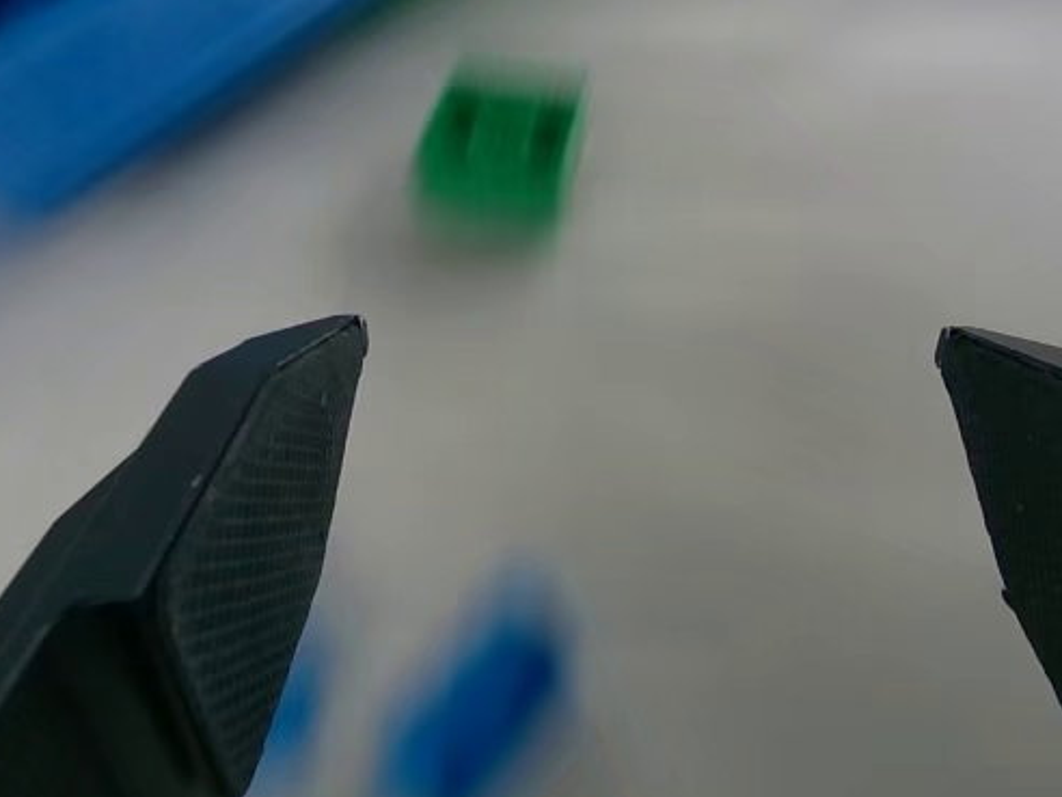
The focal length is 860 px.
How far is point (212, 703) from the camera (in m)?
0.06
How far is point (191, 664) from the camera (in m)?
0.06
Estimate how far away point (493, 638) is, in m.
0.13
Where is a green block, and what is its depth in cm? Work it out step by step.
Pixel: (501, 141)
Opposite edges: (422, 143), (577, 150)
Apparent size = sqrt((577 - 422)^2 + (150 - 143)^2) = 155 px
Real size ≈ 3.6 cm
Distance = focal length * real size / apparent size = 860 * 3.6 / 155 = 20.0 cm
